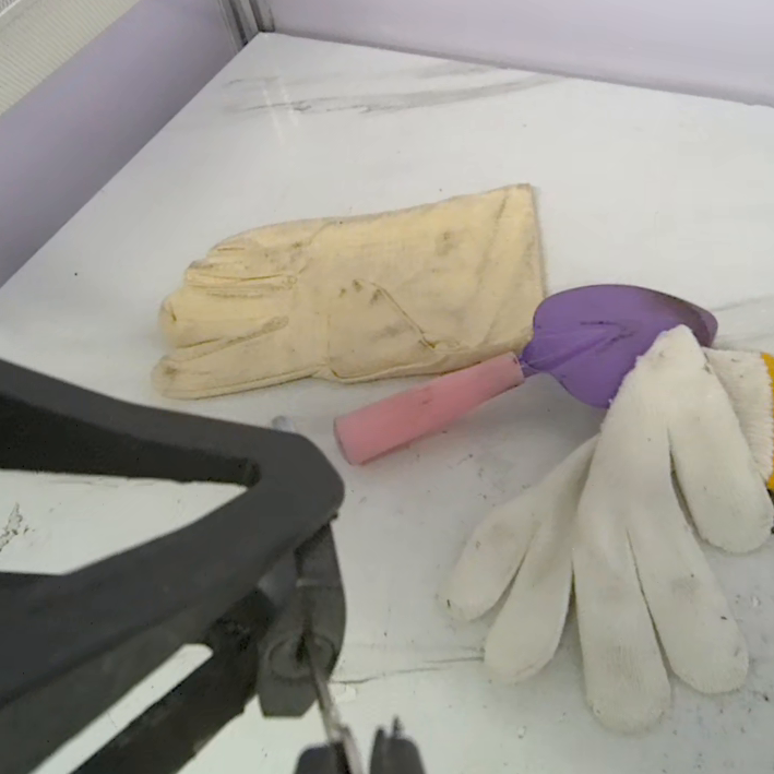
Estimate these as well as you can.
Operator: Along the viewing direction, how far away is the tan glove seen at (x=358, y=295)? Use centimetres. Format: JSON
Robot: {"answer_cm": 46.1}
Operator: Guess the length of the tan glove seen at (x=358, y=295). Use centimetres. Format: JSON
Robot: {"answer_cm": 24.6}
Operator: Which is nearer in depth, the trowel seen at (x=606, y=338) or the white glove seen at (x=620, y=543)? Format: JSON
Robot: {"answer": "white glove"}
